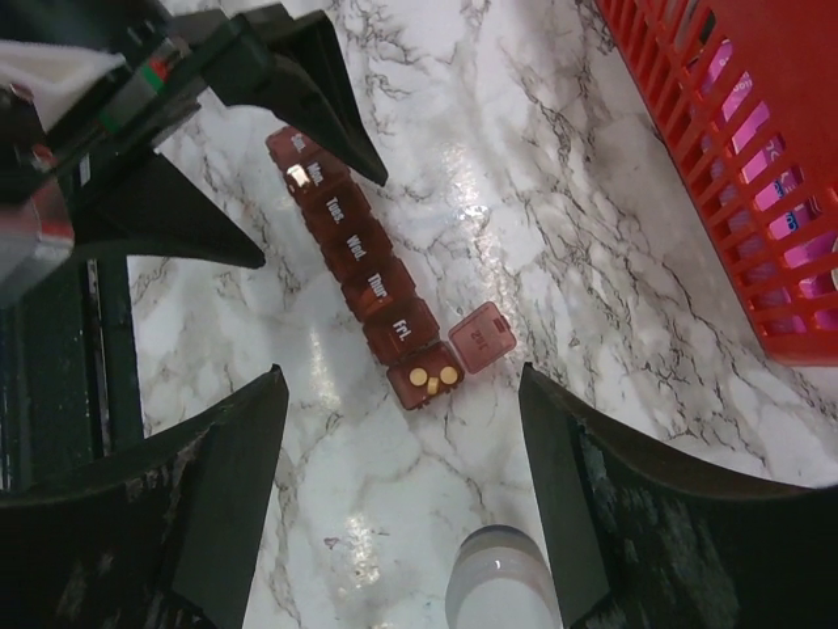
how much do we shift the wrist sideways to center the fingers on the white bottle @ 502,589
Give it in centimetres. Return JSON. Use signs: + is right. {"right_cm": 3.7}
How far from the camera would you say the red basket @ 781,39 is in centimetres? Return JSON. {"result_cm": 18.3}
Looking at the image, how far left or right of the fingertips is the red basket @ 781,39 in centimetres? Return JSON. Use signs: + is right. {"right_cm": 13.6}
